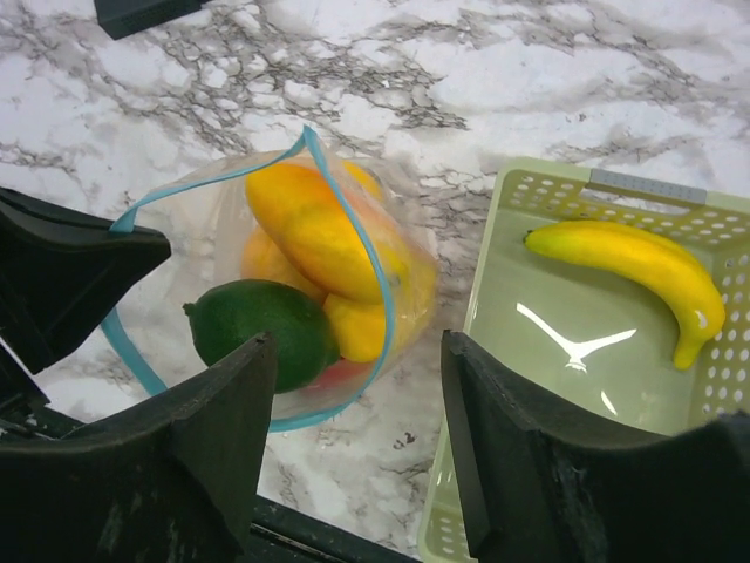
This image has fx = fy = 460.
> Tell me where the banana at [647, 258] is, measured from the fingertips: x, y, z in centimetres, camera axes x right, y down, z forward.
(20.0, -3.8, 18.0)
